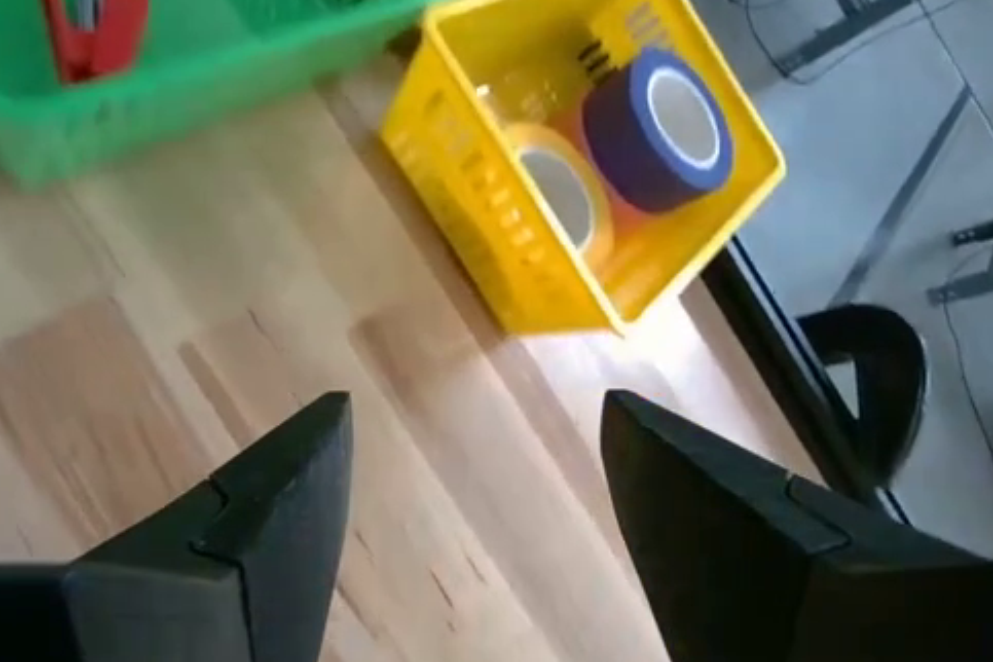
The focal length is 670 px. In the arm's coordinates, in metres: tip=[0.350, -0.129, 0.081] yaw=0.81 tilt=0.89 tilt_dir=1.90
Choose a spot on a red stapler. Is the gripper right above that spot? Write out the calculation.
Red stapler: pixel (93, 42)
Going straight down, the gripper lands at: (294, 485)
Error right in the picture: about -0.072 m
Error up in the picture: about 0.102 m
Picture right, in the arm's axes = (cos(yaw), sin(yaw)) = (cos(0.81), sin(0.81)) = (0.689, 0.724)
Picture up, in the arm's axes = (-sin(yaw), cos(yaw)) = (-0.724, 0.689)
Move = error right * picture right + error up * picture up = -0.072 * (0.689, 0.724) + 0.102 * (-0.724, 0.689) = (-0.123, 0.018) m
Target = tip + move = (0.350, -0.129) + (-0.123, 0.018) = (0.227, -0.111) m
Length of the move = sqrt((-0.123)^2 + 0.018^2) = 0.124 m
Lined up (within 0.02 m)? 0.124 >= 0.02, so no
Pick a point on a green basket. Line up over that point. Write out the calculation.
Green basket: pixel (280, 5)
Going straight down, the gripper lands at: (294, 485)
Error right in the picture: about -0.022 m
Error up in the picture: about 0.155 m
Picture right, in the arm's axes = (cos(yaw), sin(yaw)) = (cos(0.81), sin(0.81)) = (0.689, 0.724)
Picture up, in the arm's axes = (-sin(yaw), cos(yaw)) = (-0.724, 0.689)
Move = error right * picture right + error up * picture up = -0.022 * (0.689, 0.724) + 0.155 * (-0.724, 0.689) = (-0.127, 0.091) m
Target = tip + move = (0.350, -0.129) + (-0.127, 0.091) = (0.223, -0.038) m
Length of the move = sqrt((-0.127)^2 + 0.091^2) = 0.156 m
Already lined up (within 0.02 m)? 0.156 >= 0.02, so no
